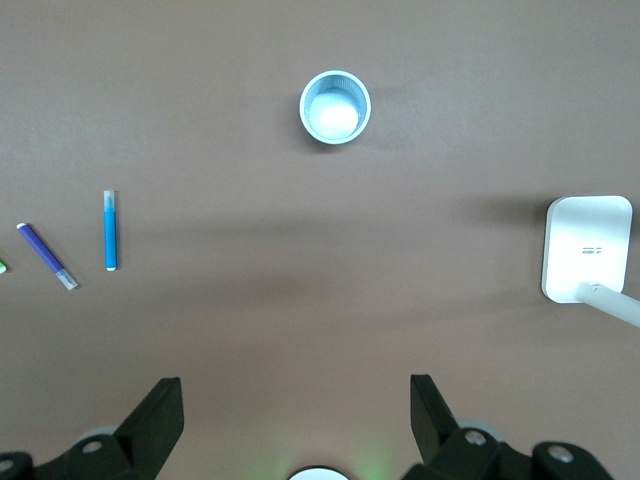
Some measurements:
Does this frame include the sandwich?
no
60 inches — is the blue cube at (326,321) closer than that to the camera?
There isn't a blue cube in this view.
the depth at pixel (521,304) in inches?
about 24.8 inches
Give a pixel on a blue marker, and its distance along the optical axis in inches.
(111,230), 24.5 inches
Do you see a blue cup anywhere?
yes
